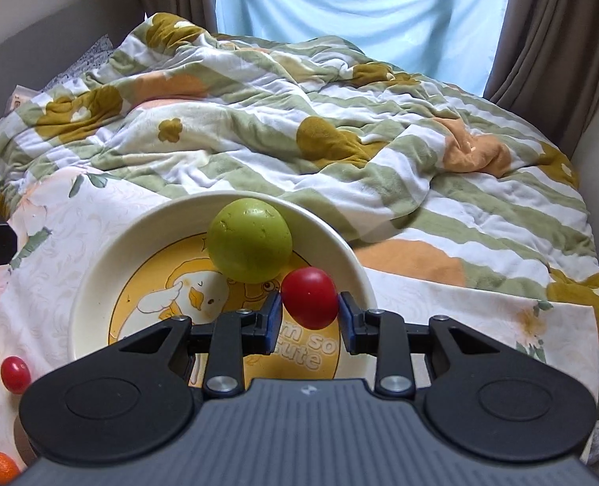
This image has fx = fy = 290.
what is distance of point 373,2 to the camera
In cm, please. 87.6 cm.
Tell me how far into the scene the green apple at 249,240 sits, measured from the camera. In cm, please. 17.1 cm.
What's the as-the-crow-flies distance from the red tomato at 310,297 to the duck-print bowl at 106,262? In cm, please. 15.1 cm.
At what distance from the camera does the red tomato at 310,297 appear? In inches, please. 5.1 in.
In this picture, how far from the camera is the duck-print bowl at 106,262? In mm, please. 178 mm.
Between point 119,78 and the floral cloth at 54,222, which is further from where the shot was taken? Point 119,78.
